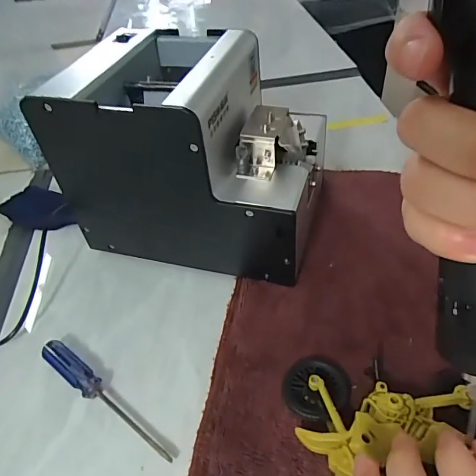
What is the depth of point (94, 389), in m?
0.255
